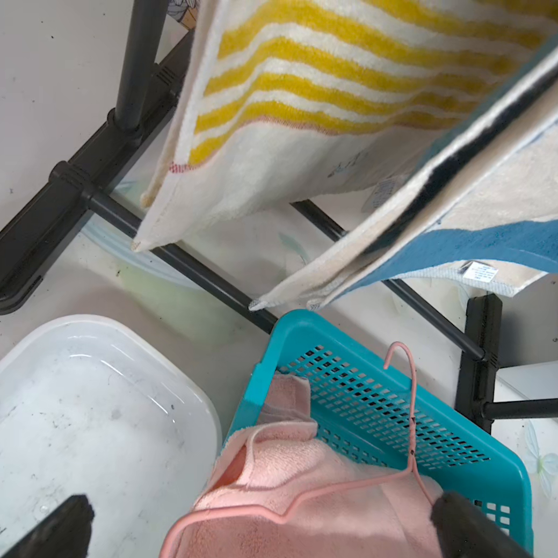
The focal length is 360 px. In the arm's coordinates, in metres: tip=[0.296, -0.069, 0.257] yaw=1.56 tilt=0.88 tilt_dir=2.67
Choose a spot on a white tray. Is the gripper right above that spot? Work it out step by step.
White tray: pixel (44, 418)
Where the gripper would land: (130, 457)
Offset right in the image ≈ -0.067 m
Offset up in the image ≈ 0.029 m
Image right, in the arm's axes = (cos(yaw), sin(yaw)) = (cos(1.56), sin(1.56)) = (0.011, 1.000)
Image up, in the arm's axes = (-sin(yaw), cos(yaw)) = (-1.000, 0.011)
Move = offset right × image right + offset up × image up = -0.067 × (0.011, 1.000) + 0.029 × (-1.000, 0.011) = (-0.030, -0.067) m
Target = tip + move = (0.296, -0.069) + (-0.030, -0.067) = (0.266, -0.136) m
Length of the move = √((-0.030)² + (-0.067)²) = 0.073 m
Lined up (within 0.02 m)? 0.073 ≥ 0.02, so no
